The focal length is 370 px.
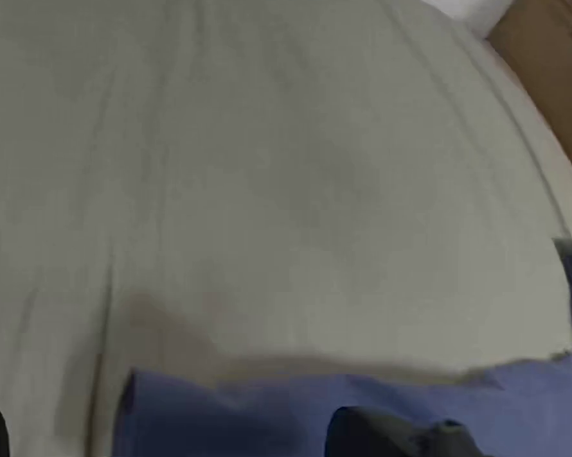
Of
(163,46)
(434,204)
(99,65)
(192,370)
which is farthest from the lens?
(434,204)

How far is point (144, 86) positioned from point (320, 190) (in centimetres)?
12.3

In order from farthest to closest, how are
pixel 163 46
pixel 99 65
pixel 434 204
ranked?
pixel 434 204
pixel 163 46
pixel 99 65

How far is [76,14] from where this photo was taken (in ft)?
0.713

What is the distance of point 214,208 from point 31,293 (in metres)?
0.095

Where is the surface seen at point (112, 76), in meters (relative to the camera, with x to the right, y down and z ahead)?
(-0.101, -0.098, 0.196)

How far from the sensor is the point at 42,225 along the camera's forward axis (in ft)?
0.439

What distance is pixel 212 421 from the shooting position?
12.8cm

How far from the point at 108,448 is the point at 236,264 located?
3.83 inches

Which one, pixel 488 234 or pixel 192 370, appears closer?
pixel 192 370

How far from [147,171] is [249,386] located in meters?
0.114

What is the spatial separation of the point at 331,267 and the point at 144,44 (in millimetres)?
193

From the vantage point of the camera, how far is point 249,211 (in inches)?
7.37

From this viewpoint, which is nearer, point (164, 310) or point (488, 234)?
point (164, 310)

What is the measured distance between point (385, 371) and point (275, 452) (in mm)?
73

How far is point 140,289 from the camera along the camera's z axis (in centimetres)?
14.1

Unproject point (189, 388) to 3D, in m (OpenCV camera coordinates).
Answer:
(-0.035, 0.063, 0.130)

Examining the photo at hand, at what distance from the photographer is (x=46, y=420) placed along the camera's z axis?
0.324ft

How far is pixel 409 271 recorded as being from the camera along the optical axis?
0.220 m

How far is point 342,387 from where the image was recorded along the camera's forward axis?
159 mm

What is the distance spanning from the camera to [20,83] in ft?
0.541

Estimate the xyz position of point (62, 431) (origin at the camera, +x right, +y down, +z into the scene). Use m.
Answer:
(-0.076, 0.074, 0.100)

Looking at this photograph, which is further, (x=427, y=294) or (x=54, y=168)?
(x=427, y=294)
